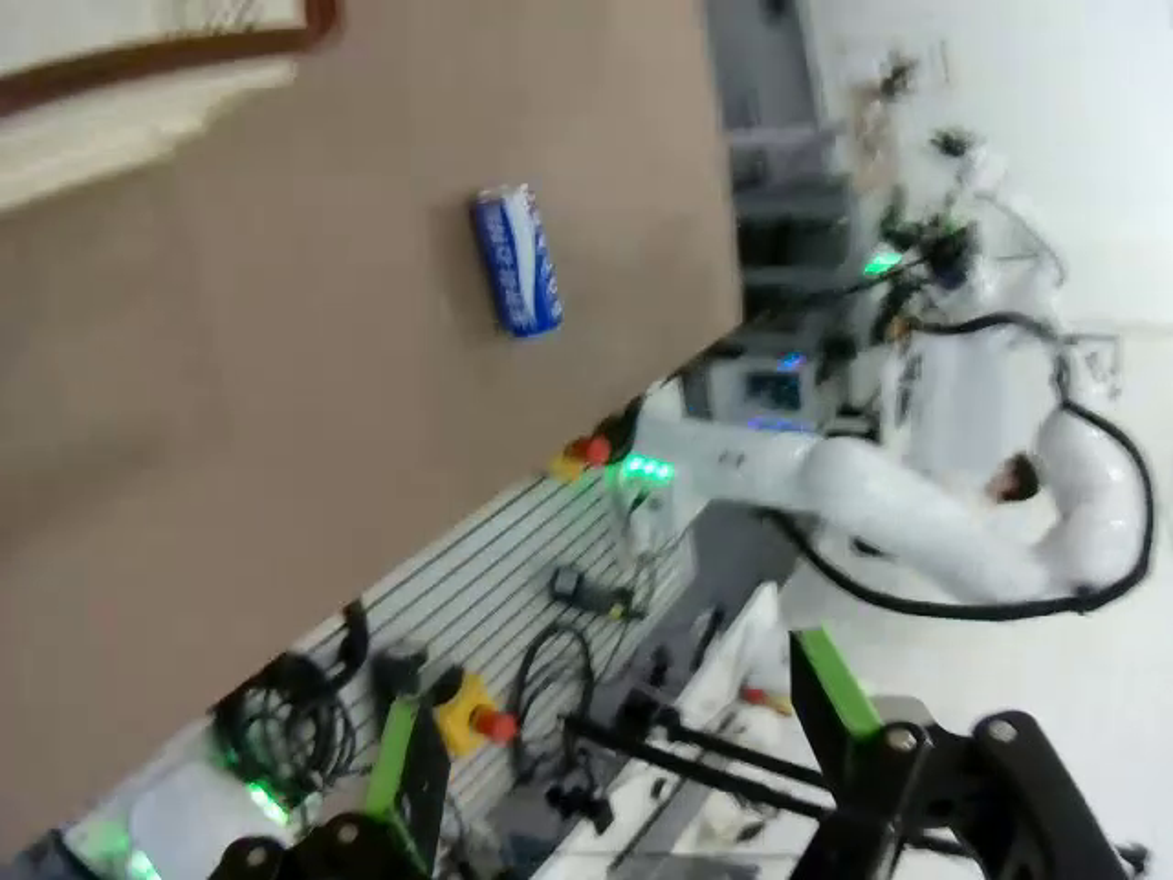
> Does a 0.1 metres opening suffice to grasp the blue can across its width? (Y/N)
Y
